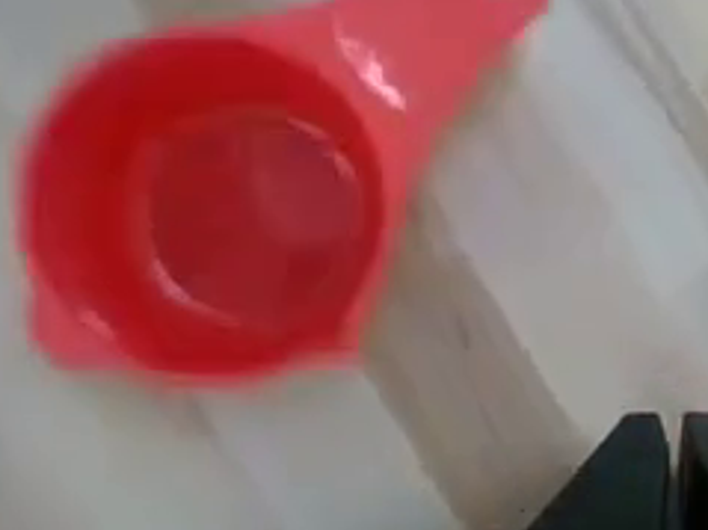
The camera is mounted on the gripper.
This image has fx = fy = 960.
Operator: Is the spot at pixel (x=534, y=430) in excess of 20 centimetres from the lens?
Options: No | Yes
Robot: Yes
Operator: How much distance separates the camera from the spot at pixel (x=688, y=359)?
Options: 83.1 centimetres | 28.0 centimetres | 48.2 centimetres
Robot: 28.0 centimetres
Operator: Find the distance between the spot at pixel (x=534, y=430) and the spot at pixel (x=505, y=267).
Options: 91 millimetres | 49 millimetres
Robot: 49 millimetres
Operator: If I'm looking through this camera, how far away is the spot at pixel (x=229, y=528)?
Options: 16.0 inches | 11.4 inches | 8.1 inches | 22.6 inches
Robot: 11.4 inches
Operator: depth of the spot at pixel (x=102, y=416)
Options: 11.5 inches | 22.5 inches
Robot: 11.5 inches
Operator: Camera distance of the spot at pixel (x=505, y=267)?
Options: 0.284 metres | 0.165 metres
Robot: 0.284 metres
